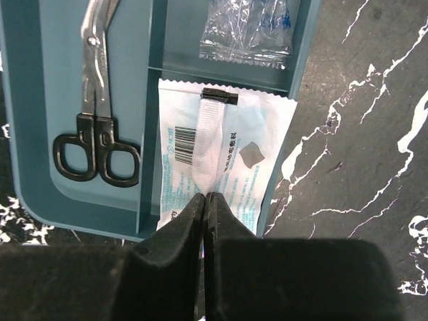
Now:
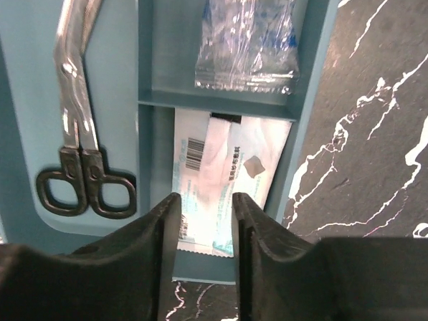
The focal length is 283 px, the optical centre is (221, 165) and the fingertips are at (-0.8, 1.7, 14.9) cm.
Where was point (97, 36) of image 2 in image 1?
[120, 13]
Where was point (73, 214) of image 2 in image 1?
[82, 179]
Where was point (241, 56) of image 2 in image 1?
[240, 32]
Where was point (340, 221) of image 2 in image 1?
[335, 207]
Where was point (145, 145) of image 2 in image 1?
[152, 113]
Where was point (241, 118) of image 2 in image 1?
[237, 97]
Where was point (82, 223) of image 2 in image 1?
[89, 190]
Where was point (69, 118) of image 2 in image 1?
[88, 87]
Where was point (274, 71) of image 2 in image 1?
[271, 47]
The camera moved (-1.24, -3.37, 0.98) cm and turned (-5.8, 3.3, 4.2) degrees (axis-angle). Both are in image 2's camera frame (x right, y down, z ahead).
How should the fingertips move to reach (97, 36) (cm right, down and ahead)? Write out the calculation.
Same point in image 1: (120, 13)
Lens distortion: small
Corrected for the turn = (120, 13) rotated by (5.8, -3.3, -4.2) degrees = (81, -21)
Parallax in y = -21 - 36 = -57 px
Pixels from centre = -21 - 165 = -186 px
Depth = (focal length × move down - pixels from centre × move ahead) / parallax = (283 × (-3.37) - (-186) × 0.98) / (-57) = (-953.71 - (-182.28)) / (-57) = -771.43 / (-57) = 13.5 cm
Right of the camera = (x - centre x) × depth / focal length = (97 - 221) × 13.5 / 283 = -5.9 cm
Down from the camera = (y - centre y) × depth / focal length = (36 - 165) × 13.5 / 283 = -6.2 cm
From the fingertips = (right, down, depth) - fingertips = (-5.9, -6.2, 13.5) - (-0.8, 1.7, 14.9) = (-5.1, -7.9, -1.4) cm
Would the fingertips close on that exact spot? no
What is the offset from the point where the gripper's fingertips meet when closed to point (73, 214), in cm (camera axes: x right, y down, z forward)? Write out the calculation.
Same point in image 1: (82, 179)
Lens distortion: small
Corrected for the turn = (82, 179) rotated by (5.8, -3.3, -4.2) degrees = (62, 161)
Parallax in y = 161 - 214 = -53 px
Pixels from centre = 161 - 165 = -4 px
Depth = (focal length × move down - pixels from centre × move ahead) / parallax = (283 × (-3.37) - (-4) × 0.98) / (-53) = (-953.71 - (-3.92)) / (-53) = -949.79 / (-53) = 17.9 cm
Right of the camera = (x - centre x) × depth / focal length = (73 - 221) × 17.9 / 283 = -9.4 cm
Down from the camera = (y - centre y) × depth / focal length = (214 - 165) × 17.9 / 283 = 3.1 cm
From the fingertips = (right, down, depth) - fingertips = (-9.4, 3.1, 17.9) - (-0.8, 1.7, 14.9) = (-8.6, 1.4, 3.0) cm
Would the fingertips close on that exact spot? no
